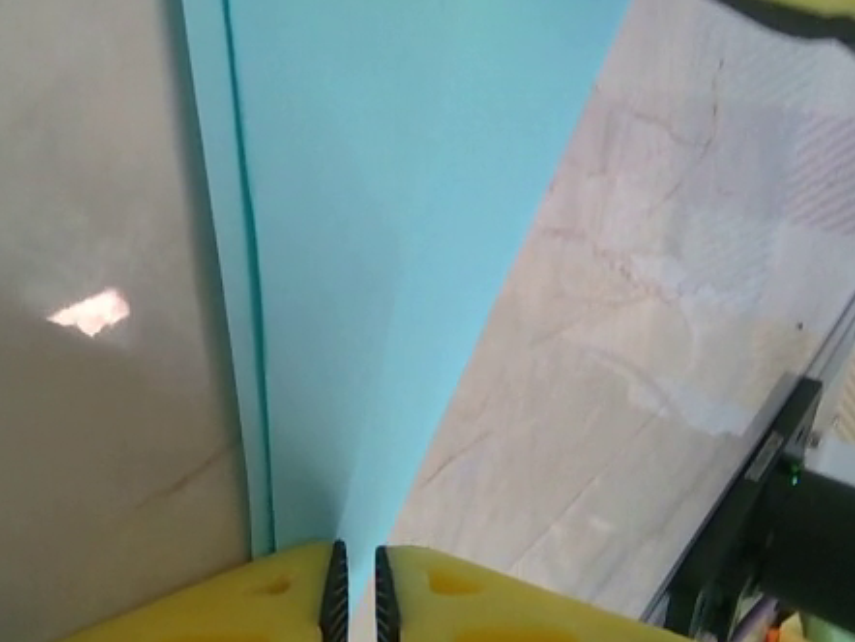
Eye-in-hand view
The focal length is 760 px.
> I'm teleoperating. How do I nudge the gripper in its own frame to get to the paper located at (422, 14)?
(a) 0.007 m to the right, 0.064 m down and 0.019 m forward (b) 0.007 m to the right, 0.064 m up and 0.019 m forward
b
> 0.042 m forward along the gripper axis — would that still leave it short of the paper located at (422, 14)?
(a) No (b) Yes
a
